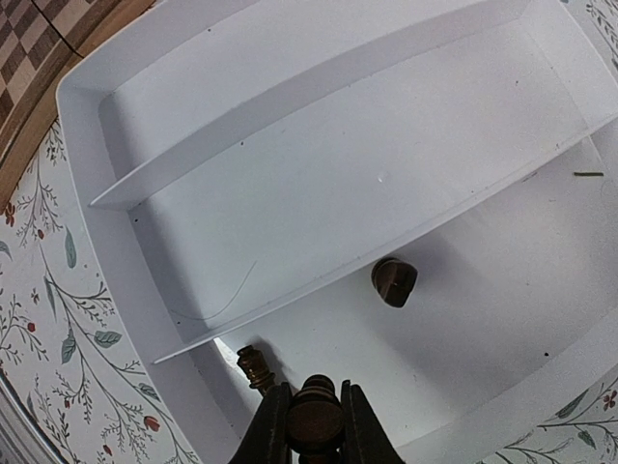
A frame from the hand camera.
(1) Taking 30 cm as the threshold, is the spot at pixel (518, 25) beyond it from the camera?
1. Yes
2. No
Solution: 2
(2) Not the pixel distance, the real one: how far is the spot at pixel (66, 236) from the spot at pixel (42, 277)? Give it in cm. Roughly is fine.
Solution: 4 cm
(3) Of the spot at pixel (451, 209) and the spot at pixel (66, 236), which lies nearer to the camera?
1. the spot at pixel (451, 209)
2. the spot at pixel (66, 236)
Solution: 1
(4) How far is the spot at pixel (425, 97) from me, looking through this camera?
1. 8 cm
2. 29 cm
3. 56 cm
4. 15 cm
Solution: 4
(5) does the camera sit more than 9 cm from the spot at pixel (324, 111)
1. No
2. Yes
Solution: 2
(6) need distance the spot at pixel (324, 111) to the spot at pixel (518, 25)
1. 137 cm
2. 13 cm
3. 29 cm
4. 63 cm
Solution: 2
